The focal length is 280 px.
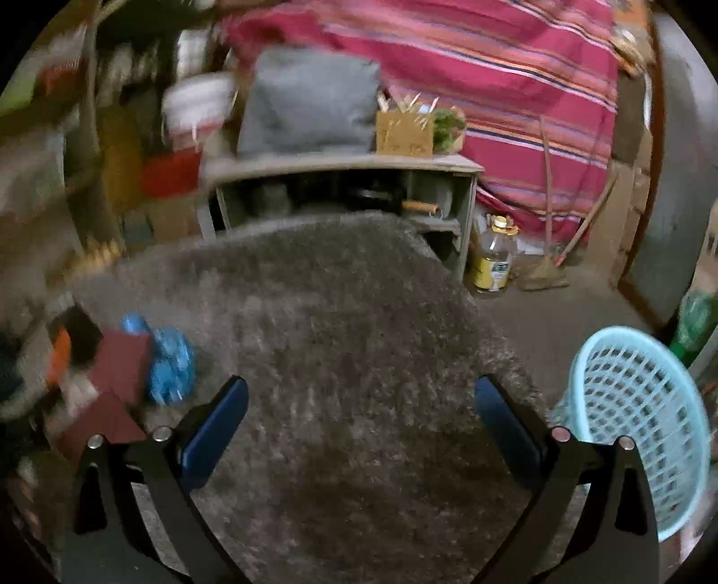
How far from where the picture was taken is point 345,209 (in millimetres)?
867

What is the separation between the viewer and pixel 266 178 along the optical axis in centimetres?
77.5

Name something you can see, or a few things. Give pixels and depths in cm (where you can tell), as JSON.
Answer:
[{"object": "light blue basket", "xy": [637, 418]}, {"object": "bottle", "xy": [491, 260], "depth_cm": 97.7}]

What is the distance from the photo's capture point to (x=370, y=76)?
1.896 feet

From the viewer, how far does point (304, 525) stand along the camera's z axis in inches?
4.59

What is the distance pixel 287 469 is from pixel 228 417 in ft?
0.31

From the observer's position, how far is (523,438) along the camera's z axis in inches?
2.53

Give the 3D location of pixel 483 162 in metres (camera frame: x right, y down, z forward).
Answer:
(0.525, -0.566, 0.996)

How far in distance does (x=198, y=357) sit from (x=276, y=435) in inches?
4.53

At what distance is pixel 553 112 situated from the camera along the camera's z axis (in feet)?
2.69

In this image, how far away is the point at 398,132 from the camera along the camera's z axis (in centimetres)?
63.4

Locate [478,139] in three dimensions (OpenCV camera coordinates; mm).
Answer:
(490, -642, 937)

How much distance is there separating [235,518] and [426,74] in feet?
3.96

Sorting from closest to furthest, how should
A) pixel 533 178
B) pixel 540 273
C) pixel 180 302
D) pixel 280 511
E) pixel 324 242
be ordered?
1. pixel 280 511
2. pixel 180 302
3. pixel 324 242
4. pixel 533 178
5. pixel 540 273

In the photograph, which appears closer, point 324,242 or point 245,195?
point 324,242

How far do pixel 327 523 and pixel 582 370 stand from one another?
22.9 cm

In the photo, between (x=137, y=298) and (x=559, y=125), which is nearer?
(x=137, y=298)

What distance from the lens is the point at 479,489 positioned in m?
0.13
